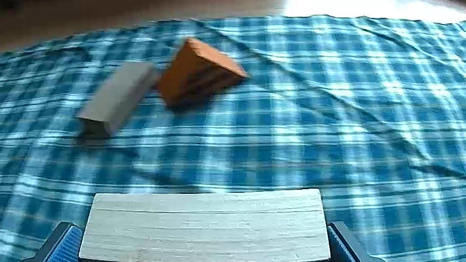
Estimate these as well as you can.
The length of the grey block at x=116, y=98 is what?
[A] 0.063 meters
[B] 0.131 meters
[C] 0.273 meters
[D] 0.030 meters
A
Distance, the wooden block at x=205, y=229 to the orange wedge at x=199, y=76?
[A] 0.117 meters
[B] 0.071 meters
A
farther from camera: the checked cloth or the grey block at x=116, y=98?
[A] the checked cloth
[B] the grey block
B
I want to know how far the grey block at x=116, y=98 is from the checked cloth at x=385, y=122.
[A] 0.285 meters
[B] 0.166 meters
B
